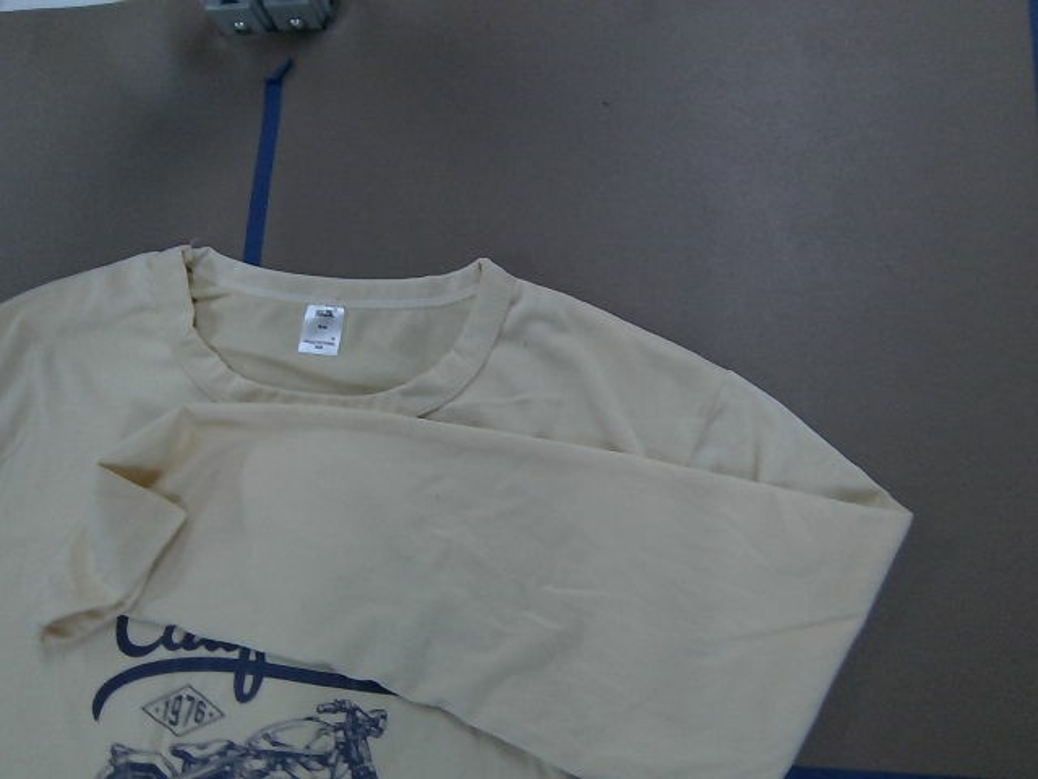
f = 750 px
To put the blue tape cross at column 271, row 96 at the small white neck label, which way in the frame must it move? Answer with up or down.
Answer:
down
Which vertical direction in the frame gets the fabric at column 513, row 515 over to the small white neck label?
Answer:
up
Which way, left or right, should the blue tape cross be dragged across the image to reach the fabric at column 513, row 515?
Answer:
right
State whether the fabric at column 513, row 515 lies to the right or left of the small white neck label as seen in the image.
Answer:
right
